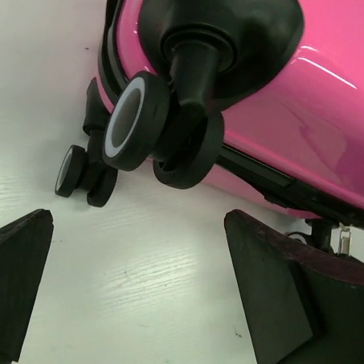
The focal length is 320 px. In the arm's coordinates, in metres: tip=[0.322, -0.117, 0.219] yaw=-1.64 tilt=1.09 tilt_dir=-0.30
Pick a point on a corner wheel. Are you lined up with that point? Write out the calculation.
Corner wheel: pixel (133, 123)
Going straight down, the gripper lands at: (68, 218)
Gap right in the picture ≈ 0.000 m
Gap up in the picture ≈ 0.044 m
Picture right, in the arm's axes = (cos(yaw), sin(yaw)) = (cos(-1.64), sin(-1.64)) = (-0.069, -0.998)
Picture up, in the arm's axes = (-sin(yaw), cos(yaw)) = (0.998, -0.069)
Move = gap right × picture right + gap up × picture up = 0.000 × (-0.069, -0.998) + 0.044 × (0.998, -0.069) = (0.044, -0.003) m
New position = tip + move = (0.322, -0.117) + (0.044, -0.003) = (0.366, -0.120) m
Distance to move = √(0.044² + (-0.003)²) = 0.044 m
Lined up (within 0.02 m)? 0.044 ≥ 0.02, so no
